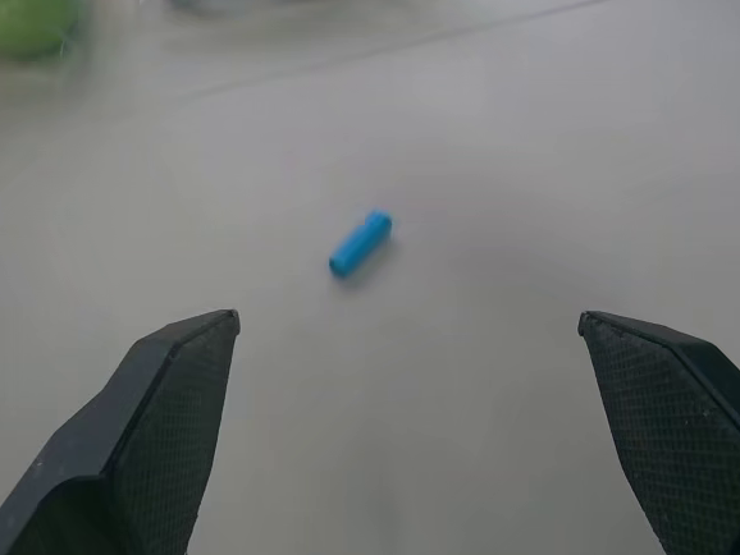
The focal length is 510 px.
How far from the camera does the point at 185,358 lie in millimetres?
74

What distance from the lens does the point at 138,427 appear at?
0.196ft

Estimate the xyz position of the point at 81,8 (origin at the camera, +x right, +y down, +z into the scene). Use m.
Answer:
(-0.159, -0.149, 0.277)

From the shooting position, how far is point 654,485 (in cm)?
7.6

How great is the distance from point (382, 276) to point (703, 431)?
13.7 cm

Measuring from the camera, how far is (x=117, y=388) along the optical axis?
0.065 meters

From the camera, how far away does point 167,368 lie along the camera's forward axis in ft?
0.223

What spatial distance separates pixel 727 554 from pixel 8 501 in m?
0.083

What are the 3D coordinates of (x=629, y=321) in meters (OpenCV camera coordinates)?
(0.047, 0.008, 0.092)

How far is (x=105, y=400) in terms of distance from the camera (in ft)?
0.205

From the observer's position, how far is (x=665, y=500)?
73mm

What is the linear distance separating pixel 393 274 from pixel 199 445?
12.7 cm

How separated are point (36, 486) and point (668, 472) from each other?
0.082 meters

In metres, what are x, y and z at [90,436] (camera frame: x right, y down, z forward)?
(-0.033, 0.019, 0.058)

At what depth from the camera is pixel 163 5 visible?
326 millimetres

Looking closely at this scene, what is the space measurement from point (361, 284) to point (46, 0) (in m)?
0.233

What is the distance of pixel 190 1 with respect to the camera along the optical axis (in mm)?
328

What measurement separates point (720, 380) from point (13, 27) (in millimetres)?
333
